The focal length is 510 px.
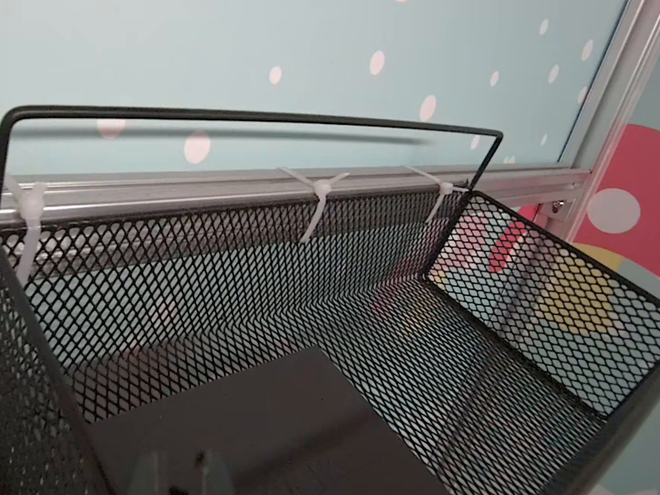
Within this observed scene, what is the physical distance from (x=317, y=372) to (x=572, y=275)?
0.706ft

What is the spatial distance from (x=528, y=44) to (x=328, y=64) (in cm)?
26.9

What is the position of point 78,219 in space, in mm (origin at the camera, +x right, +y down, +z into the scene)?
(-89, -9, 168)

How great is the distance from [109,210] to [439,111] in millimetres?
327

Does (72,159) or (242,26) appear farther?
(242,26)

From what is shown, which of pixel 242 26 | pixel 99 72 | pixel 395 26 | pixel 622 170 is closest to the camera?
pixel 99 72

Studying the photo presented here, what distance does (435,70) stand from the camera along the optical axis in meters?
0.42

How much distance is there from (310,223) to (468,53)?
0.24m

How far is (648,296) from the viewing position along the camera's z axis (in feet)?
1.24

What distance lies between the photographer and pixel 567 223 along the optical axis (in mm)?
707

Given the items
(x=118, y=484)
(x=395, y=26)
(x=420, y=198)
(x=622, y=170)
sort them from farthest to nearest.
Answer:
(x=622, y=170) → (x=420, y=198) → (x=395, y=26) → (x=118, y=484)

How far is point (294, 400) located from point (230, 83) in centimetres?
15.0

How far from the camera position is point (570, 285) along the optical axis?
1.323 feet

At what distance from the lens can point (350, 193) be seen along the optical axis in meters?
0.31

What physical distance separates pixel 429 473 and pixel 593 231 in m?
0.54

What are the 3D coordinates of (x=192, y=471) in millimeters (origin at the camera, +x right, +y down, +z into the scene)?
(-49, 73, 182)

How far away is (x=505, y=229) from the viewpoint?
42.0 centimetres

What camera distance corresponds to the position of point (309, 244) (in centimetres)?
31.3

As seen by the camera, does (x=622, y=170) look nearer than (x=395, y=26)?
No

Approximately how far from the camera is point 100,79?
201 mm

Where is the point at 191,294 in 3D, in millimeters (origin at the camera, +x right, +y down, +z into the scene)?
(-71, 23, 259)

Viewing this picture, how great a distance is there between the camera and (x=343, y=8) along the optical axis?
312mm

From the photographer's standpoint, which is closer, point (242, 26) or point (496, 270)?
point (242, 26)
